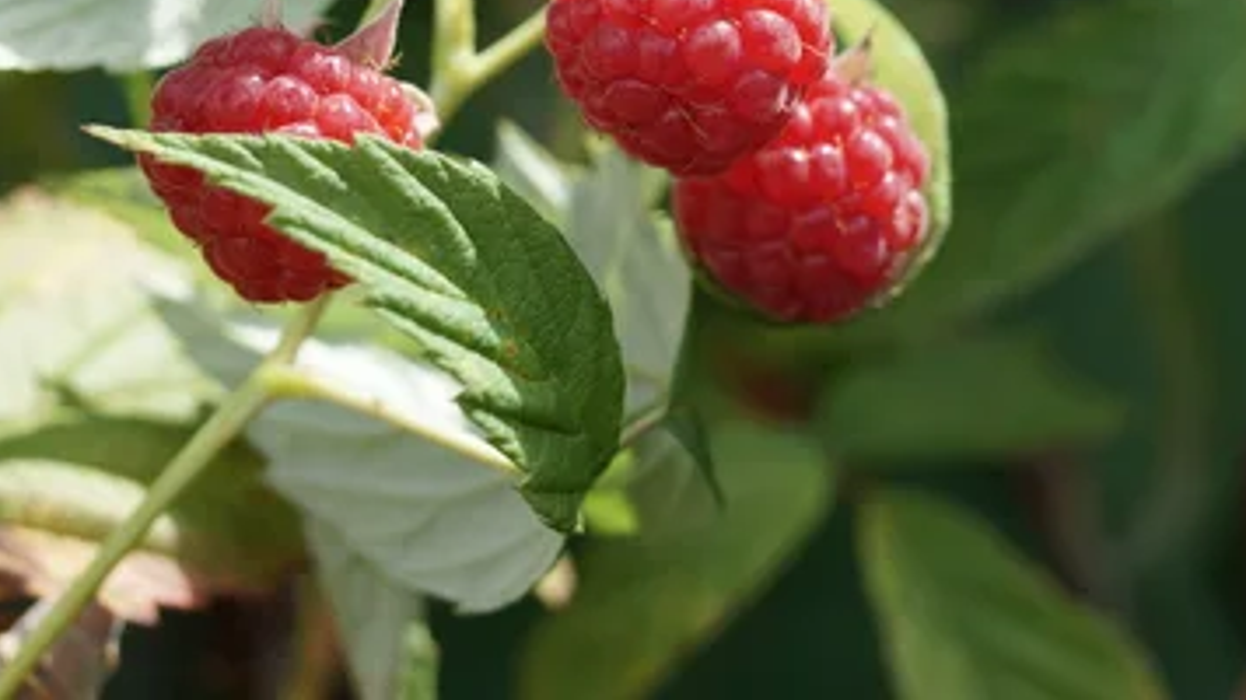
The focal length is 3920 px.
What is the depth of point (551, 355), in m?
0.256
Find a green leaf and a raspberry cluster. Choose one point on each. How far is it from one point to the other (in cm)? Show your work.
Green leaf: pixel (446, 285), depth ≈ 25.1 cm
Raspberry cluster: pixel (743, 99), depth ≈ 26.5 cm
Offset across the image ≈ 2.2 cm
Depth offset = 26.5 − 25.1 = 1.4 cm
Distance = √(offset across the image² + depth offset²) = √(2.2² + 1.4²) = 2.6 cm
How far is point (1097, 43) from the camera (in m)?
0.393
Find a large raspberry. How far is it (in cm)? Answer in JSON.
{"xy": [691, 26], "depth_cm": 26.0}
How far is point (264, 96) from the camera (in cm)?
25.7
